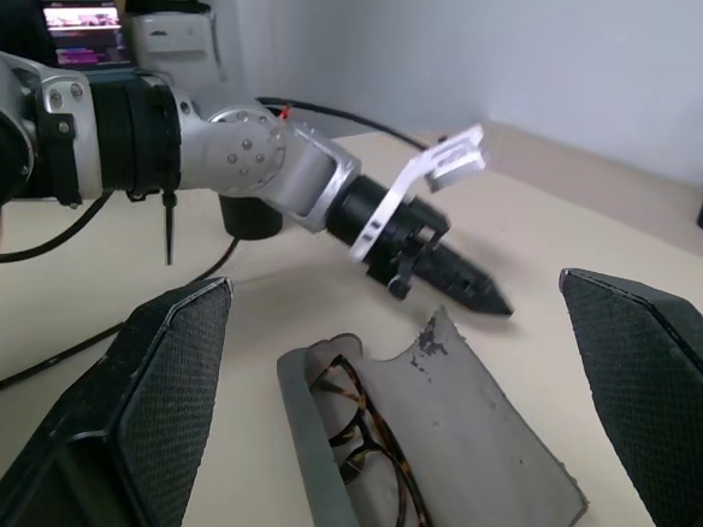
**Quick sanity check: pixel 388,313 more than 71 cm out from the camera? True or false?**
false

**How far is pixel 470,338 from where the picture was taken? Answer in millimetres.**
approx. 337 mm

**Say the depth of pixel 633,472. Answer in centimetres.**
approx. 7.7 cm

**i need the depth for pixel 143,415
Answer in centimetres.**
approx. 6.3 cm

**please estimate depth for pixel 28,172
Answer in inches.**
approx. 8.8 in

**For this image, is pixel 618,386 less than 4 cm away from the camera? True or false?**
false

